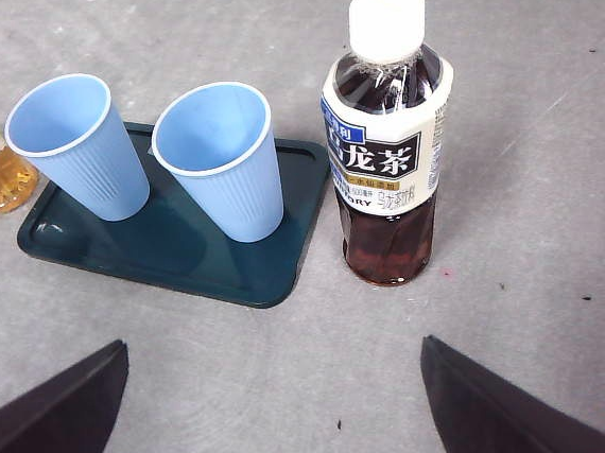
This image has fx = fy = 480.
Robot, is the cups at x=80, y=145 under 70 cm from your finger tips? True or false?
True
